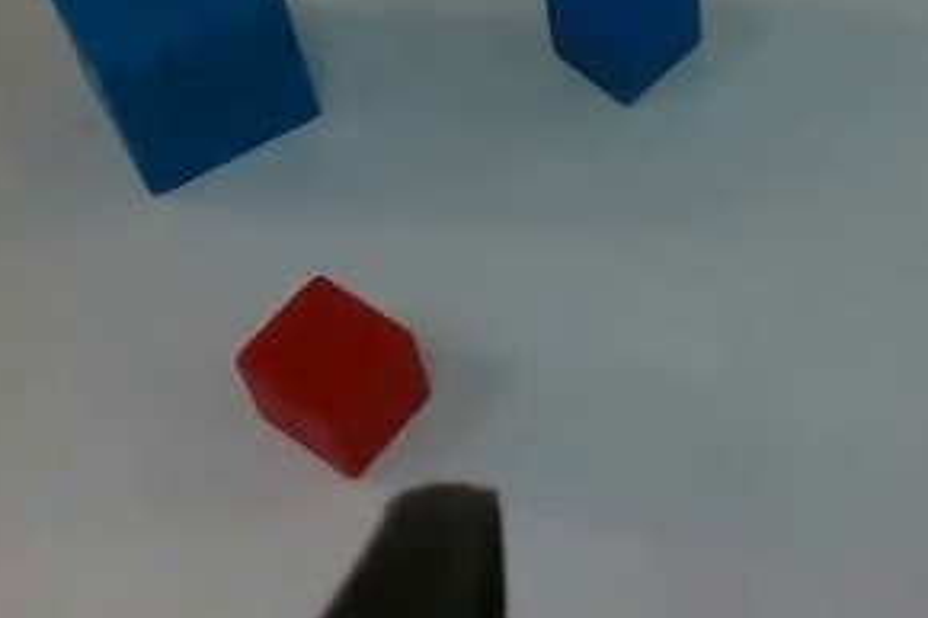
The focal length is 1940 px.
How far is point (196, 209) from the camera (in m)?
0.501
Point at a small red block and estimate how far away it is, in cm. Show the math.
Location: (337, 373)
Endpoints: (277, 314), (395, 432)
Span in pixels = √((395 − 277)² + (432 − 314)²) = 167 px
True span ≈ 3.8 cm
Distance from the camera = focal length × true span ÷ span in pixels = 1940 × 3.8 ÷ 167 = 44.1 cm
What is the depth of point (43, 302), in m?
0.486
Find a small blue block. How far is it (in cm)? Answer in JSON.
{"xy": [174, 11], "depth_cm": 47.6}
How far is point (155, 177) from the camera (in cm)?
49.9
